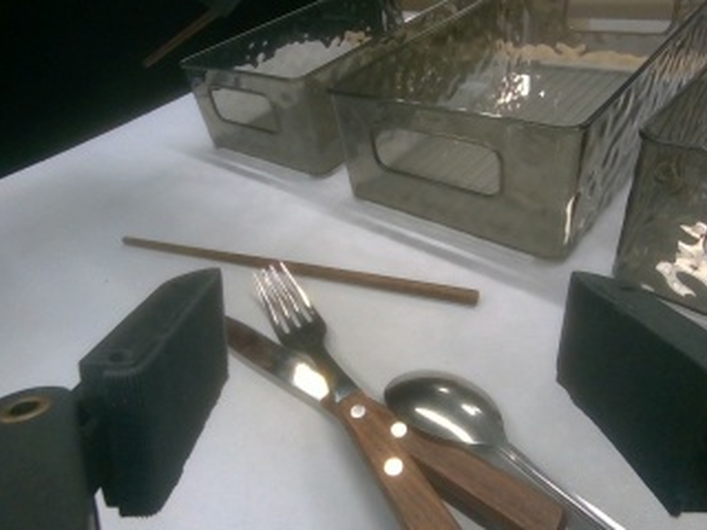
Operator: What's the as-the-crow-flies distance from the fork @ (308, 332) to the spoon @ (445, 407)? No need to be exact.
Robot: 0.08 m
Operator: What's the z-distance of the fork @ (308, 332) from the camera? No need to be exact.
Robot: 0.24 m
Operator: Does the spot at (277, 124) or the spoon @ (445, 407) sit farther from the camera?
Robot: the spot at (277, 124)
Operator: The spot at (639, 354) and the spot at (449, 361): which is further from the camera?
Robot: the spot at (449, 361)
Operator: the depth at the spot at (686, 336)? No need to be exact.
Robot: 0.07 m
